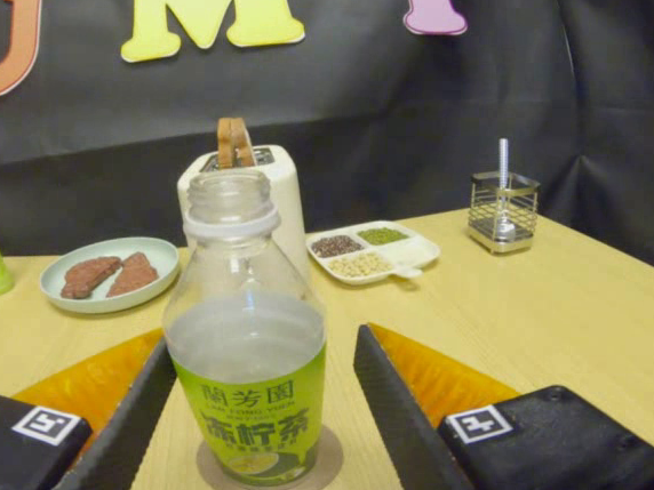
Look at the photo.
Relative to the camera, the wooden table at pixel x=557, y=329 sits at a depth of 30 cm.
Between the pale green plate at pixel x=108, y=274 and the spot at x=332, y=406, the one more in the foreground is the spot at x=332, y=406.
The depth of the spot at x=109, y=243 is 48 cm.
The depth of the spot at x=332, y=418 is 24 cm.
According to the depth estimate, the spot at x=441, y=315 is 35 cm from the camera.
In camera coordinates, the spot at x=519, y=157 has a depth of 78 cm.
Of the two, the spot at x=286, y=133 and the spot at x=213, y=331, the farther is the spot at x=286, y=133.
